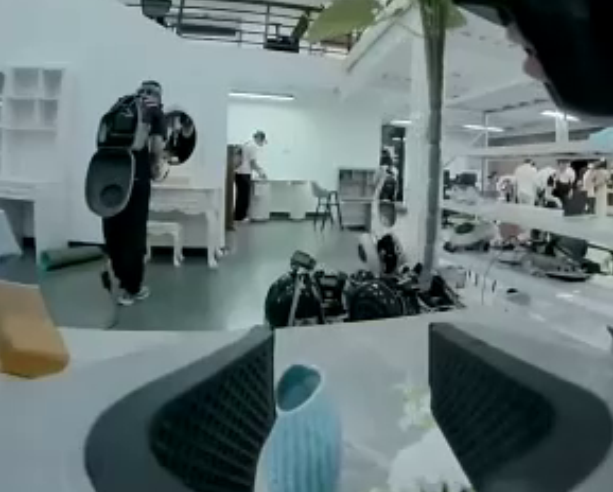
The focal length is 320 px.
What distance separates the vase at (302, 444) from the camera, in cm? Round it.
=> 19 centimeters, roughly.
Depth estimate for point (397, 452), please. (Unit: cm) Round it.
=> Estimated at 28 centimeters.
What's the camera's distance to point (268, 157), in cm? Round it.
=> Point (268, 157) sits about 510 centimeters away.
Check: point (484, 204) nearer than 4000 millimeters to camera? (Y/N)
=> Y.
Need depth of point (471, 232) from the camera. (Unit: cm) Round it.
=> 244 centimeters from the camera.
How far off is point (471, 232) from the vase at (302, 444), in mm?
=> ~2628 millimeters
